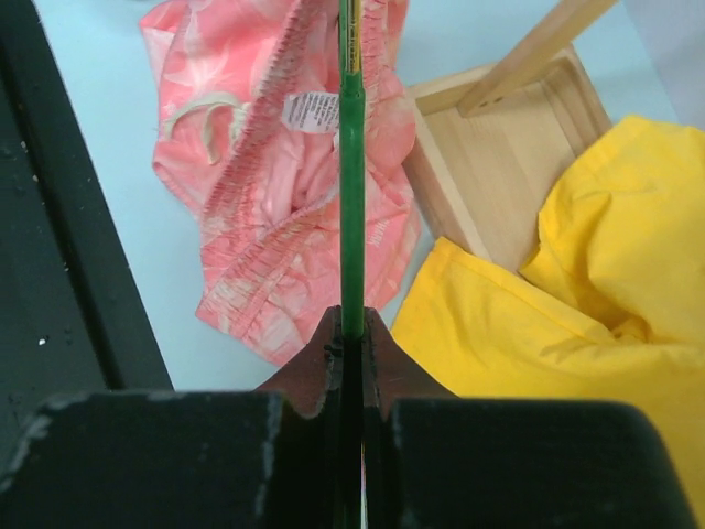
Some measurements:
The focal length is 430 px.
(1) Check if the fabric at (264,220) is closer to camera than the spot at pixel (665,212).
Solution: Yes.
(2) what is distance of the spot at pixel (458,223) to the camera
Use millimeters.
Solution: Looks like 389 millimeters.
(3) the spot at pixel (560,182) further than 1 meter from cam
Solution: No.
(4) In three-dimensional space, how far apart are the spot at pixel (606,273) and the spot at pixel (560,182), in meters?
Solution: That's roughly 0.115 meters.
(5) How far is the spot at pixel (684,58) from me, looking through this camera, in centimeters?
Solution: Its depth is about 55.9 centimeters.
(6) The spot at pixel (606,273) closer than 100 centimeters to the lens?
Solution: Yes.
